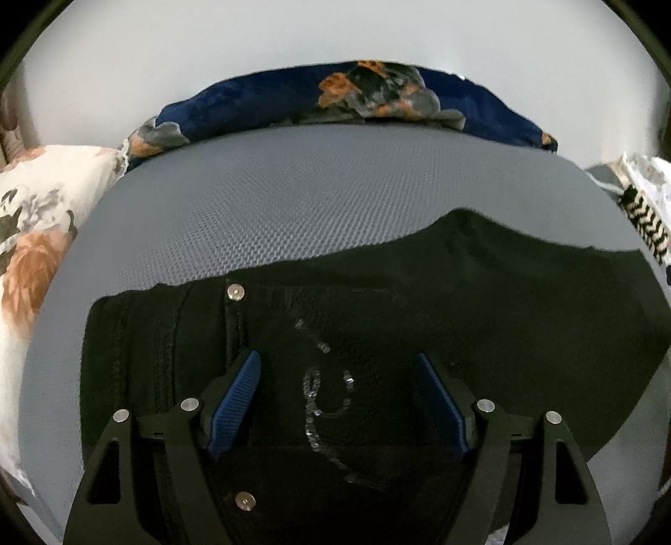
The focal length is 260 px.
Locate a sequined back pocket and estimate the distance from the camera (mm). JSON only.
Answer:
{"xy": [327, 390], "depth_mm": 117}

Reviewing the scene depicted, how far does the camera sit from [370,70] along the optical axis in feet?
1.090

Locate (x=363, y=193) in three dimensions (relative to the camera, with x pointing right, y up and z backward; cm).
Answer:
(2.8, 9.2, -25.2)

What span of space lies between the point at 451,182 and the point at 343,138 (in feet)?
0.575

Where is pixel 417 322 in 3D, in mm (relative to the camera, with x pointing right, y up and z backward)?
(47, -22, -142)

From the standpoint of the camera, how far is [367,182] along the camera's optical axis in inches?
10.46

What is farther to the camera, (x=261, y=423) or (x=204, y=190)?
(x=204, y=190)

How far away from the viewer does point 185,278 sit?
0.189 m

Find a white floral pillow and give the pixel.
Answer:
[38, 227]

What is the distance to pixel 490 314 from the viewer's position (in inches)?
5.85

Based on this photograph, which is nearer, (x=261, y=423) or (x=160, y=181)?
(x=261, y=423)

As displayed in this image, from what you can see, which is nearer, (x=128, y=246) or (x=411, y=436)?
(x=411, y=436)

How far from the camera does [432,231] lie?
0.657 ft

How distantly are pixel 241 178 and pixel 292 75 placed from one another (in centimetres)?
22.8

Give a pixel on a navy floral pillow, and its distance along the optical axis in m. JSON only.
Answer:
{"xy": [336, 97], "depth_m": 0.351}

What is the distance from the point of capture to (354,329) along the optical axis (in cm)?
13.7

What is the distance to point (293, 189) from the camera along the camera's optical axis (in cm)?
25.9

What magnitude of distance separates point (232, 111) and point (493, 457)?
493mm

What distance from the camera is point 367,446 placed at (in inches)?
4.11

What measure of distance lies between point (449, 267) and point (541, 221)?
0.200 meters

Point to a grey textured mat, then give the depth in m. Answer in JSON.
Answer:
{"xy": [319, 201], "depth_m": 0.244}
